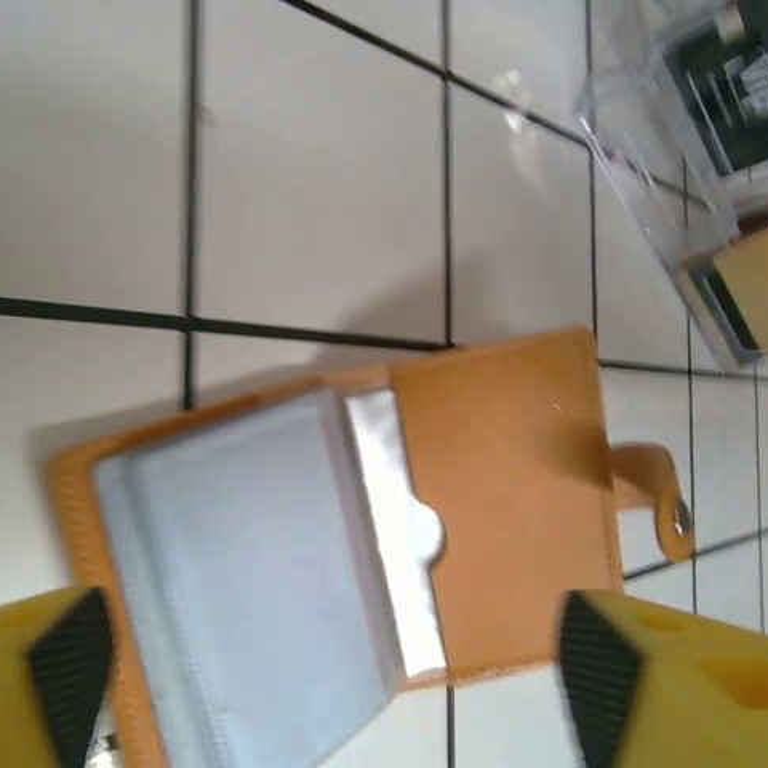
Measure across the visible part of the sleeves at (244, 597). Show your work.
Physical size ~ 7.0 cm
Opposite edges: (135, 626), (378, 562)
Size in the image = sqrt((378 - 135)**2 + (626 - 562)**2) = 251 px
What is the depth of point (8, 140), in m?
0.14
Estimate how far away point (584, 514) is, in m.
0.19
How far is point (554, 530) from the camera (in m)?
0.20
